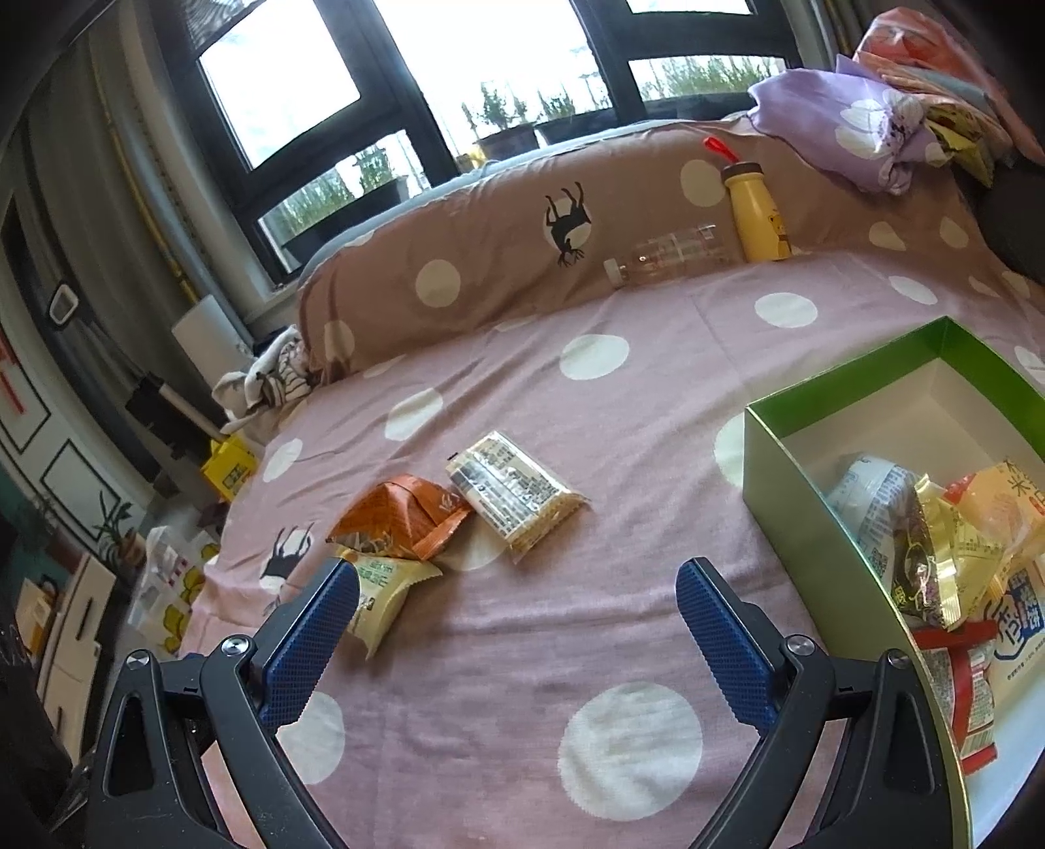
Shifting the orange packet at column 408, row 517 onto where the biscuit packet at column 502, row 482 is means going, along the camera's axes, 0.056 meters to the right, 0.019 meters up and 0.041 meters forward.
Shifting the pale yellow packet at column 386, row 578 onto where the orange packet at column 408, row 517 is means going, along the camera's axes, 0.017 meters to the right, 0.040 meters up and 0.000 meters forward.
